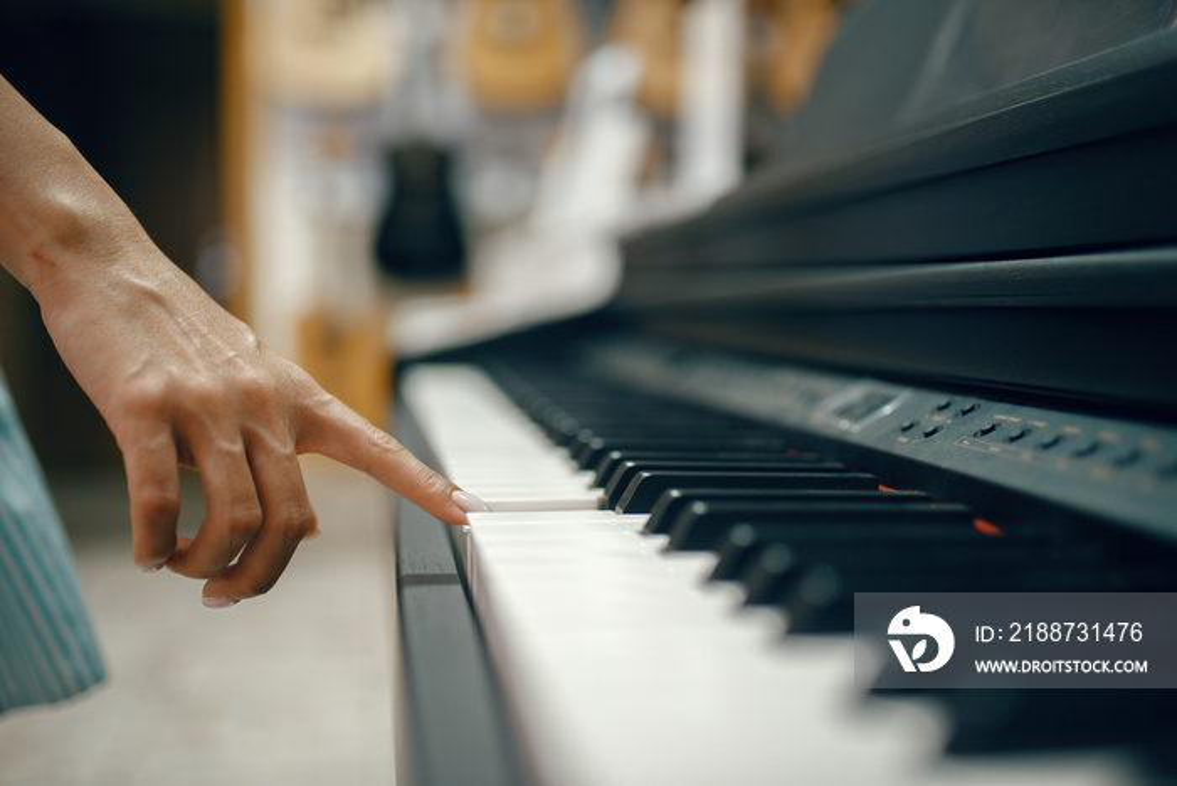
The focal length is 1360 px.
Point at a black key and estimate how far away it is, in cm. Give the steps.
Pixel: (907, 559)
Endpoints: (738, 576), (1102, 552)
Size in pixels = √((1102 − 738)² + (576 − 552)²) = 365 px
True size ≈ 9.3 cm
Depth = focal length × true size / size in pixels = 1360 × 9.3 / 365 = 34.7 cm
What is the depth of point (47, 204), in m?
0.44
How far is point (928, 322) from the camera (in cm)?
48.9
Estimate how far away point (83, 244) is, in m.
0.44
